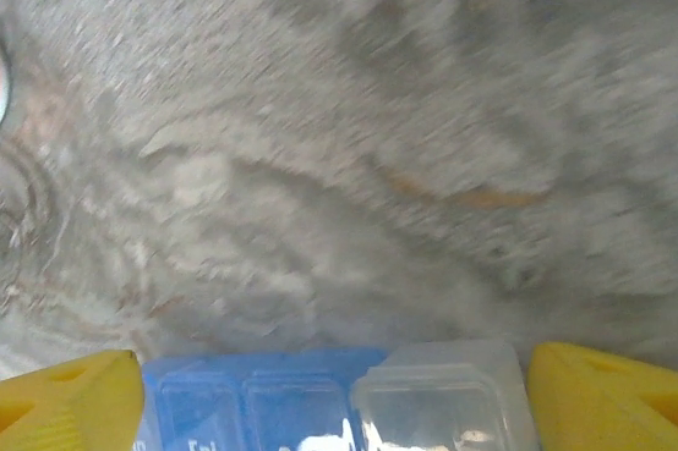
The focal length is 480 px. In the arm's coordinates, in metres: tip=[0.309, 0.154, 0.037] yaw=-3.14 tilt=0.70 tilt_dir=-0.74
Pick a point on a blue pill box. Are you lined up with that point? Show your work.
Blue pill box: pixel (269, 417)
Going straight down, the gripper lands at: (346, 362)
Error right in the picture ≈ -0.017 m
Error up in the picture ≈ -0.013 m
Picture right, in the arm's axes = (cos(yaw), sin(yaw)) = (cos(-3.14), sin(-3.14)) = (-1.000, -0.002)
Picture up, in the arm's axes = (-sin(yaw), cos(yaw)) = (0.002, -1.000)
Move = error right * picture right + error up * picture up = -0.017 * (-1.000, -0.002) + (-0.013) * (0.002, -1.000) = (0.017, 0.013) m
Target = tip + move = (0.309, 0.154) + (0.017, 0.013) = (0.326, 0.167) m
Distance to move = sqrt(0.017^2 + 0.013^2) = 0.021 m
Lined up (within 0.02 m)? 0.021 >= 0.02, so no
